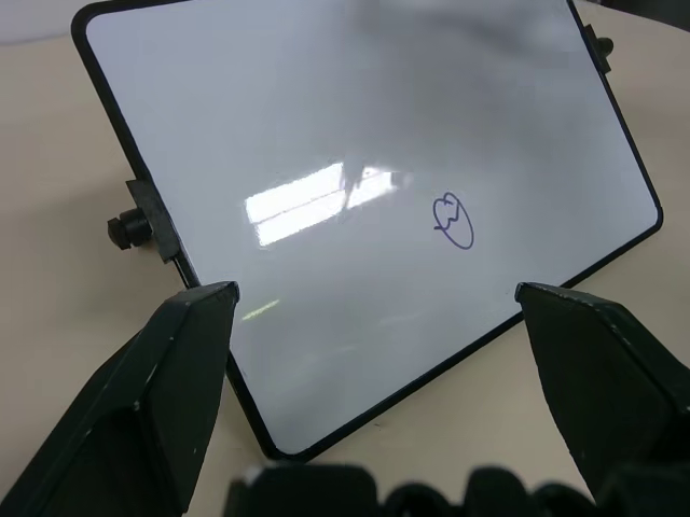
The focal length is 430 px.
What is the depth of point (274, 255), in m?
0.18
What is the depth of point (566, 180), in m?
0.24
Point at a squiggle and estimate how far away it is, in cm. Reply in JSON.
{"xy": [455, 221], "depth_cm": 21.1}
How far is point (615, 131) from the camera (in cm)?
26.6
